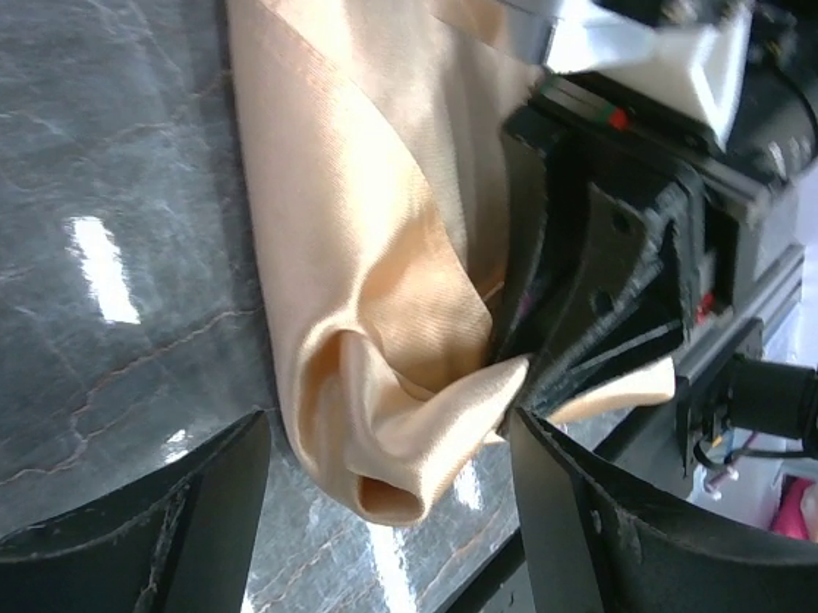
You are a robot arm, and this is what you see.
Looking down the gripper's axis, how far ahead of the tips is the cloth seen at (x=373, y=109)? Approx. 7 centimeters
